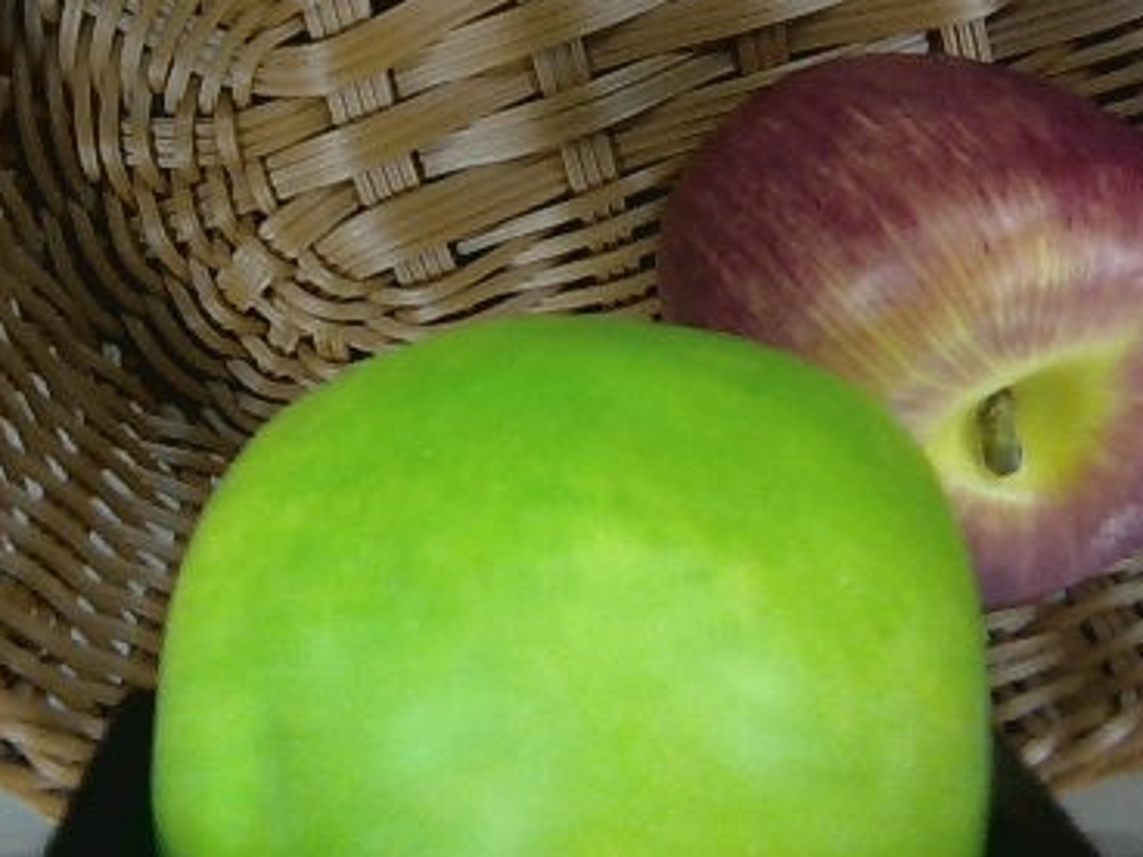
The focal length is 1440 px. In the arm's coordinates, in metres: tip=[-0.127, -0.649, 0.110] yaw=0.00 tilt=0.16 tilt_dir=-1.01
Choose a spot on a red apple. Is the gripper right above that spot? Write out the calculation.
Red apple: at (933, 225)
Where the gripper would land: (443, 400)
Gap right in the picture ≈ 0.060 m
Gap up in the picture ≈ 0.046 m
Picture right, in the arm's axes = (cos(yaw), sin(yaw)) = (cos(0.00), sin(0.00)) = (1.000, 0.000)
Picture up, in the arm's axes = (-sin(yaw), cos(yaw)) = (0.000, 1.000)
Move = gap right · picture right + gap up · picture up = 0.060 · (1.000, 0.000) + 0.046 · (0.000, 1.000) = (0.060, 0.046) m
Goal = tip + move = (-0.127, -0.649) + (0.060, 0.046) = (-0.067, -0.603) m
Length of the move = √(0.060² + 0.046²) = 0.076 m
Lined up (within 0.02 m)? 0.076 ≥ 0.02, so no
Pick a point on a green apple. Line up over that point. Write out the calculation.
Green apple: at (576, 638)
Where the gripper would land: (443, 400)
Gap right in the picture ≈ -0.004 m
Gap up in the picture ≈ 0.038 m (as if seen from straight overhead; perspective puts the point's pixel below the landing spot)
Picture right, in the arm's axes = (cos(yaw), sin(yaw)) = (cos(0.00), sin(0.00)) = (1.000, 0.000)
Picture up, in the arm's axes = (-sin(yaw), cos(yaw)) = (0.000, 1.000)
Move = gap right · picture right + gap up · picture up = -0.004 · (1.000, 0.000) + 0.038 · (0.000, 1.000) = (-0.004, 0.038) m
Goal = tip + move = (-0.127, -0.649) + (-0.004, 0.038) = (-0.131, -0.611) m
Length of the move = √((-0.004)² + 0.038²) = 0.038 m
Lined up to begin with (within 0.02 m)? 0.038 ≥ 0.02, so no
